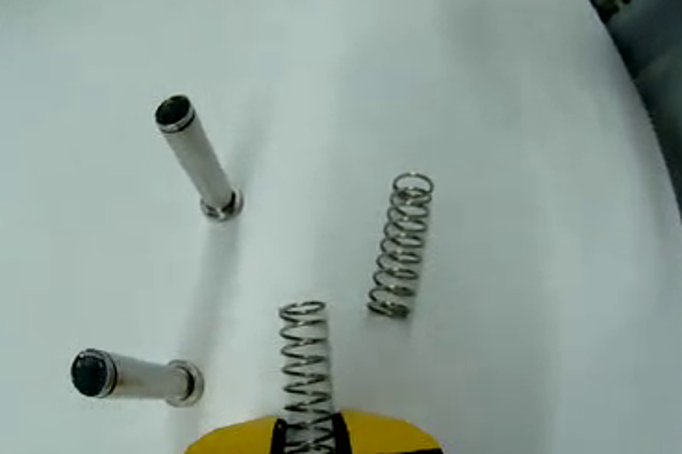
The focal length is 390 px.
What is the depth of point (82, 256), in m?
0.155
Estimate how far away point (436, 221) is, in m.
0.151
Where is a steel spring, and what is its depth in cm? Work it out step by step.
Pixel: (306, 371)
Opposite edges: (285, 381), (333, 380)
Apparent size = sqrt((333 - 285)^2 + (381 - 380)^2) = 48 px
Real size: about 1.7 cm
Distance = focal length * real size / apparent size = 390 * 1.7 / 48 = 13.8 cm
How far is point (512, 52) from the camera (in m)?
0.188
